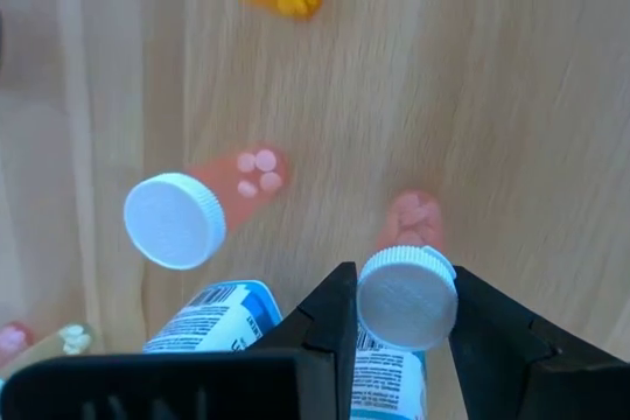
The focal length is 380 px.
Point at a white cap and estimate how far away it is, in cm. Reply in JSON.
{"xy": [406, 292], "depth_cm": 9.2}
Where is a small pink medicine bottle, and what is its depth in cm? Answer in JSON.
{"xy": [188, 205], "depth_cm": 10.1}
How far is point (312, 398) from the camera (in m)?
0.046
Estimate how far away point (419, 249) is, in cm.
9.4
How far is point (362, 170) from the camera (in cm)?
15.4
